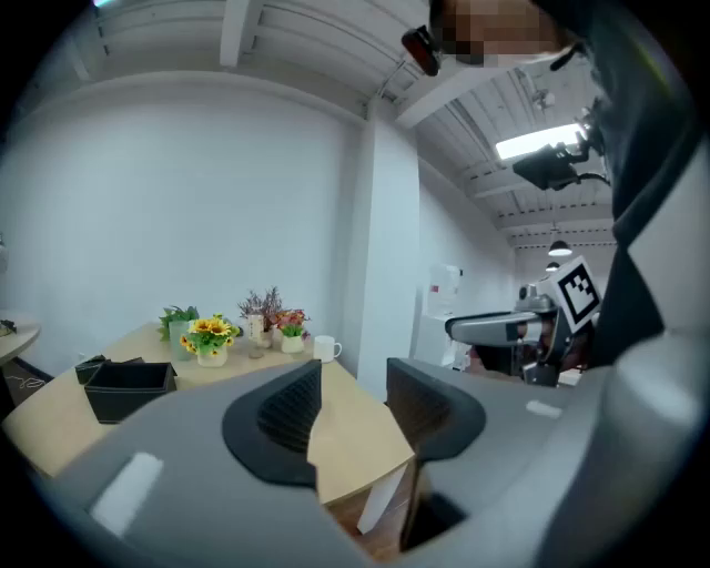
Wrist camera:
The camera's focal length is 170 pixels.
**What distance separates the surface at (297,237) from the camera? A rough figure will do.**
The surface at (297,237) sits about 108 centimeters away.

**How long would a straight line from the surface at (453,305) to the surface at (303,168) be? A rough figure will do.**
It comes to 172 centimeters.

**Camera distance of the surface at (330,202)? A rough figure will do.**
It's roughly 119 centimeters from the lens.

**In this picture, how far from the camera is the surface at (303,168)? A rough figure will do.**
The camera is 106 centimeters from the surface at (303,168).

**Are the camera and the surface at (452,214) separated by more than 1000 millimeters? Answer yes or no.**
Yes.

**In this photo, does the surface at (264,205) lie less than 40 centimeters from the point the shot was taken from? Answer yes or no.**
No.

